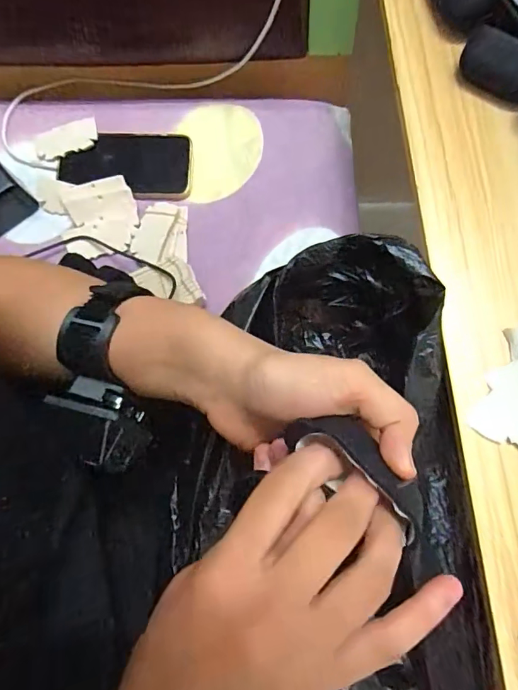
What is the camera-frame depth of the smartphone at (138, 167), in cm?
50.4
